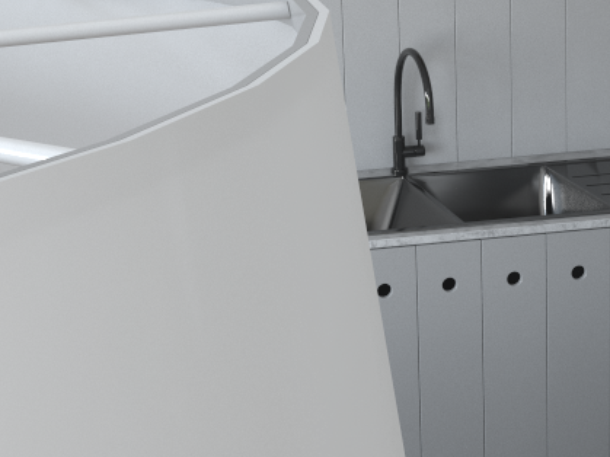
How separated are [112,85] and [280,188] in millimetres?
247

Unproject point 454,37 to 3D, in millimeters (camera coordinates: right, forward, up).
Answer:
(402, 3559, 518)

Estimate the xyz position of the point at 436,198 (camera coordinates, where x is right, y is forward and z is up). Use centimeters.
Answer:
(34, 355, 8)

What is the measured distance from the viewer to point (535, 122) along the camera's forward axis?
3.69 m

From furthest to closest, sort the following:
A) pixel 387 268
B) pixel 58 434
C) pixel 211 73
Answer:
1. pixel 387 268
2. pixel 211 73
3. pixel 58 434

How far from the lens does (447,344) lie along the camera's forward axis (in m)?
3.17

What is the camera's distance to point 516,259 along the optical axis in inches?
124

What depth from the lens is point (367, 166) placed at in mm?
3611

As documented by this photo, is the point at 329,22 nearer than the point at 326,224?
No

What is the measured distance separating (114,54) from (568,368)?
2.89 m

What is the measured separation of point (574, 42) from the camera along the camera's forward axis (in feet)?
11.9

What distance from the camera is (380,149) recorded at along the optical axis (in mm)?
3605

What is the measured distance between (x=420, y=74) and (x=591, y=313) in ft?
2.53

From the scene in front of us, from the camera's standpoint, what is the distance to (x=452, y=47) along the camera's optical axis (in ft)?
11.7

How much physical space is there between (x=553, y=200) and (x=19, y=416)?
3443mm

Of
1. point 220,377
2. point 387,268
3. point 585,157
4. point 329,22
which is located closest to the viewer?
point 220,377

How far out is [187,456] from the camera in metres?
0.22

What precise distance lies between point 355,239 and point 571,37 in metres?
3.45

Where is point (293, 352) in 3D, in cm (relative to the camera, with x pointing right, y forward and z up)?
(0, 25, -2)

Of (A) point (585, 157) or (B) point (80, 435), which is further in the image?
(A) point (585, 157)

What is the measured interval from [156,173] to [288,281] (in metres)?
0.05

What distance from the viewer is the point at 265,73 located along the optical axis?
0.83 ft

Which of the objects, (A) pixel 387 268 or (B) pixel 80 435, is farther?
(A) pixel 387 268
